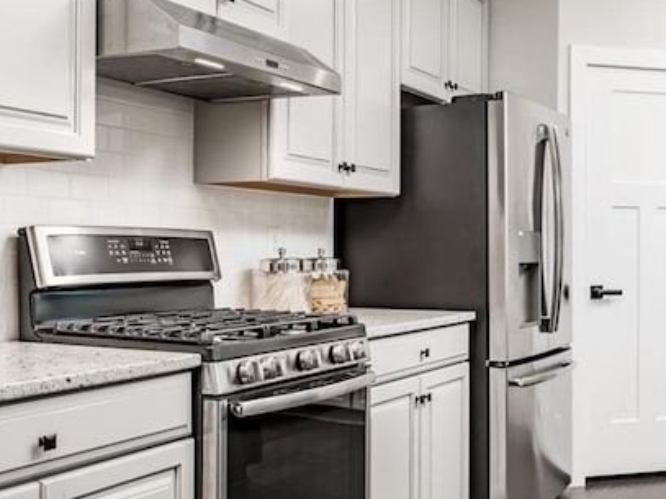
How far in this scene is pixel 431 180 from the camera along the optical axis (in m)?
3.69

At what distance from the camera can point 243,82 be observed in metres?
2.78

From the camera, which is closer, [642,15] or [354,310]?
[354,310]

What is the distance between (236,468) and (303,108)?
1.41m

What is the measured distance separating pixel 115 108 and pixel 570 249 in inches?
94.1

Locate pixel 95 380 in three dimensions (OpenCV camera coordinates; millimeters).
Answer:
(-471, 261, 1815)

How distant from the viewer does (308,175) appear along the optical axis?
314 centimetres

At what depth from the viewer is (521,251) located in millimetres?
3636

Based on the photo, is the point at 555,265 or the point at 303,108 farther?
the point at 555,265

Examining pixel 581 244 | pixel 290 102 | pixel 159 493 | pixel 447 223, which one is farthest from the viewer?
pixel 581 244

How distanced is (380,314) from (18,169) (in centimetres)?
145

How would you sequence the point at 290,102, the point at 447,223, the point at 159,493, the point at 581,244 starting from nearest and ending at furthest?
the point at 159,493, the point at 290,102, the point at 447,223, the point at 581,244

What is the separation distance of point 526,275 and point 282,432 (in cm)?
173

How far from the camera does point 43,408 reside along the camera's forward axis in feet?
5.64

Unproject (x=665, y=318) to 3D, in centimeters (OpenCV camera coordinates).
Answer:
(167, 35, 449)

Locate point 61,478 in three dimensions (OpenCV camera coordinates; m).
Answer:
(-0.52, 0.44, 1.76)

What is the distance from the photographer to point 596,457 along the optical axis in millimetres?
4384

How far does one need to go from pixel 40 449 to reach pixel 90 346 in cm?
58

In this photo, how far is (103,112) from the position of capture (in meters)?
2.76

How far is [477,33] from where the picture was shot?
175 inches

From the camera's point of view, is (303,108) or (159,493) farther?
(303,108)

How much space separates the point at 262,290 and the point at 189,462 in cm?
127

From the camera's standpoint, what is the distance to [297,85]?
2.80 m
